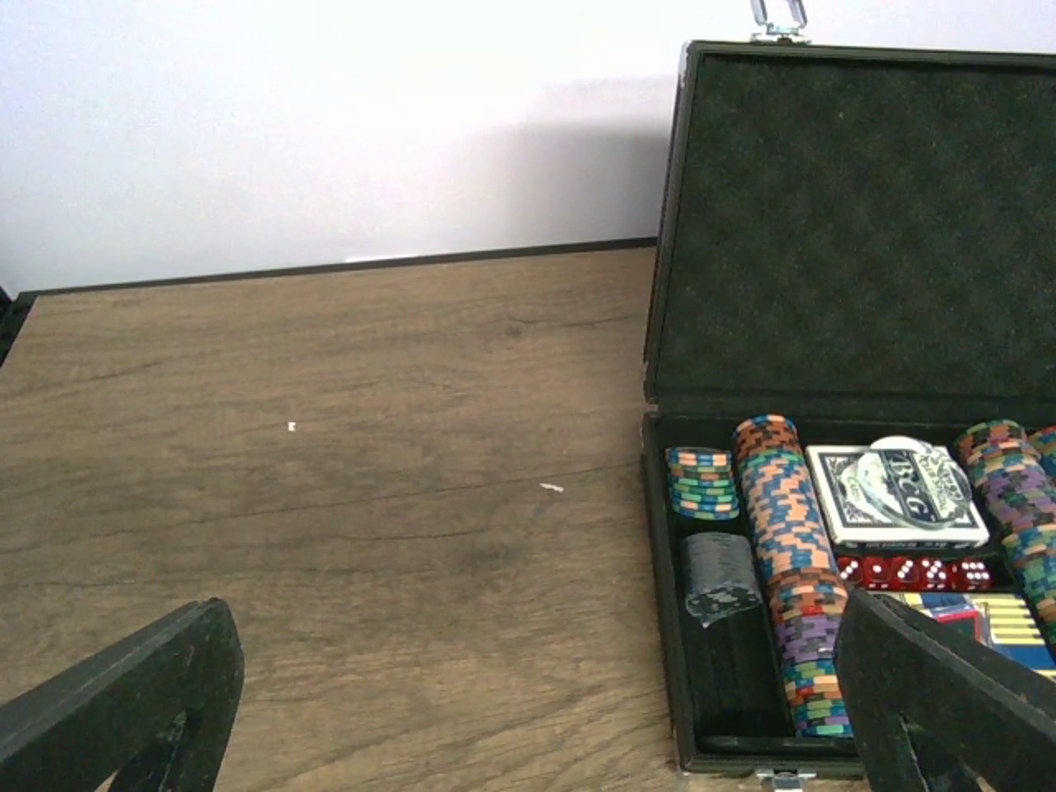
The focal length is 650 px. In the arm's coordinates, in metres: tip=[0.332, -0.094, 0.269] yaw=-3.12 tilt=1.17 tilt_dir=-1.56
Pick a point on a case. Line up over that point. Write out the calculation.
Case: at (855, 251)
Going straight down, the gripper lands: below the picture
Offset right in the picture ≈ 0.189 m
Offset up in the picture ≈ 0.274 m
Picture right, in the arm's axes = (cos(yaw), sin(yaw)) = (cos(-3.12), sin(-3.12)) = (-1.000, -0.022)
Picture up, in the arm's axes = (-sin(yaw), cos(yaw)) = (0.022, -1.000)
Move = offset right · picture right + offset up · picture up = 0.189 · (-1.000, -0.022) + 0.274 · (0.022, -1.000) = (-0.183, -0.278) m
Target = tip + move = (0.332, -0.094) + (-0.183, -0.278) = (0.149, -0.372) m
Distance to move = √((-0.183)² + (-0.278)²) = 0.333 m
Lined up before moving (within 0.02 m)? 0.333 ≥ 0.02, so no
